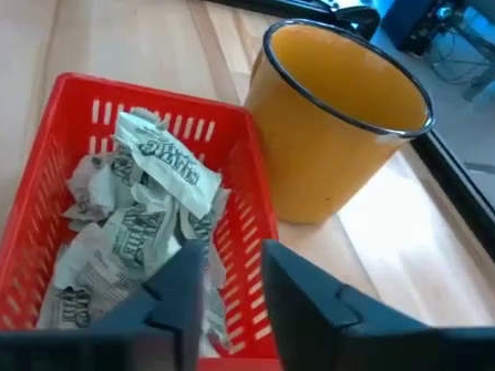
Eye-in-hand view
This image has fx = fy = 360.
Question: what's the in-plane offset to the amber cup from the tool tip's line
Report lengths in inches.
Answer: Approximately 2.2 inches to the right and 1.2 inches up.

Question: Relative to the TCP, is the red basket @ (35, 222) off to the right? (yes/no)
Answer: no

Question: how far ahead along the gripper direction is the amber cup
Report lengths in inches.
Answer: Still 3.3 inches.

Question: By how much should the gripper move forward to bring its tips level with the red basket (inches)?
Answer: About 1.7 inches along the axis.

